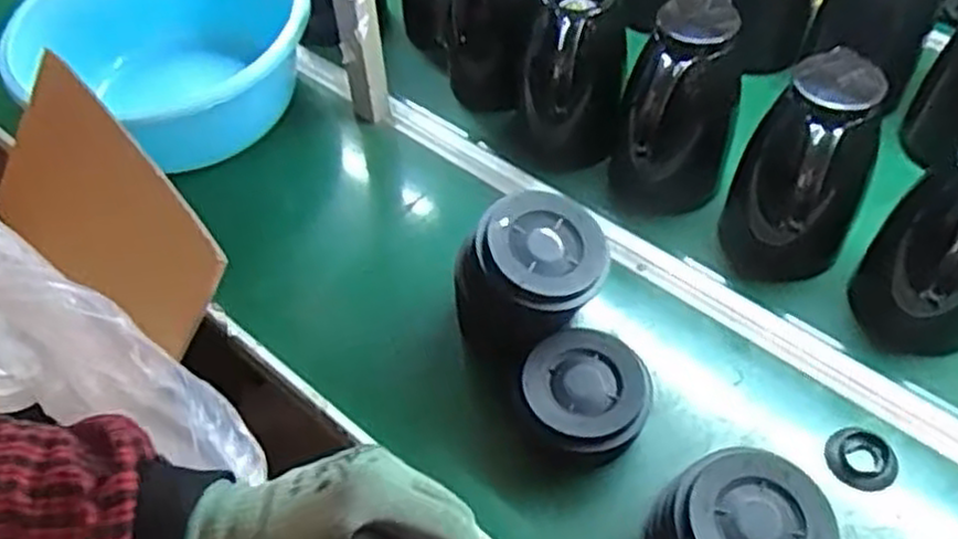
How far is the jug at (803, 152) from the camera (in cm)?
86.2
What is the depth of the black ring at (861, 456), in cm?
78.8
